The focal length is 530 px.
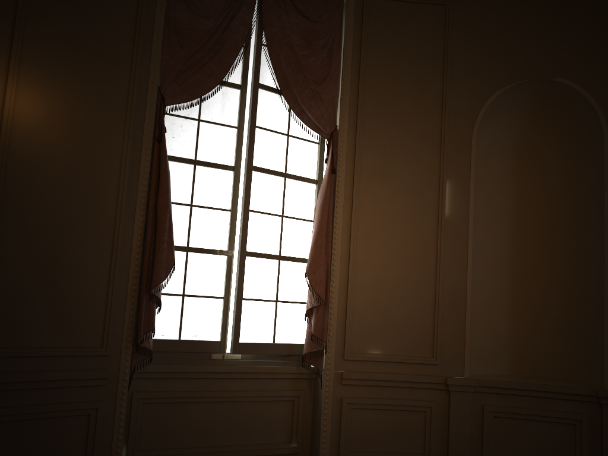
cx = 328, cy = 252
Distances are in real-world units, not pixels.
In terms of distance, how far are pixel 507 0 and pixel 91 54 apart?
121 inches

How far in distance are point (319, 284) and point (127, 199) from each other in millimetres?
1370

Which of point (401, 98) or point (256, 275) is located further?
point (401, 98)

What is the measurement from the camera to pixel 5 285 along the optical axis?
2.79 metres

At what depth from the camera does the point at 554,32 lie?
4.00 metres

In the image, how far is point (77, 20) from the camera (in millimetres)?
3105

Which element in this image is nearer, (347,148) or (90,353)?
(90,353)

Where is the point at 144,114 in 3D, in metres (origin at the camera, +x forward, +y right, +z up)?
(3.35, -1.17, 0.88)

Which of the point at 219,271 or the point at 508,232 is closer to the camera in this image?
the point at 219,271

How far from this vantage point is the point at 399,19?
4.10 meters

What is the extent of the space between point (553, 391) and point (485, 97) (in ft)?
7.26

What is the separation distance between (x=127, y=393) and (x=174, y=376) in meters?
0.30

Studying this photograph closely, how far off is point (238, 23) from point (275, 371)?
2493 mm

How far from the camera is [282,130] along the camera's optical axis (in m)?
3.96

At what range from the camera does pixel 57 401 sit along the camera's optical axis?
2.95m

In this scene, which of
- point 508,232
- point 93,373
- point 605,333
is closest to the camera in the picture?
point 93,373

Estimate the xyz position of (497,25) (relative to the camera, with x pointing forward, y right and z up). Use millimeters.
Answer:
(4085, 1315, 1757)

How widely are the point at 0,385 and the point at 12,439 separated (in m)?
0.31

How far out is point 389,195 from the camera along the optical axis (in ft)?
12.9

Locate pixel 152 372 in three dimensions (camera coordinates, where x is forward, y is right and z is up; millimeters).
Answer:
(3489, -1166, -797)

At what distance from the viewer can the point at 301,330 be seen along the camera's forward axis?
3.95 m

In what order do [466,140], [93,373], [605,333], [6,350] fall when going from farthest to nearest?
1. [466,140]
2. [605,333]
3. [93,373]
4. [6,350]

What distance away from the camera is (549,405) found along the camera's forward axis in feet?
12.1
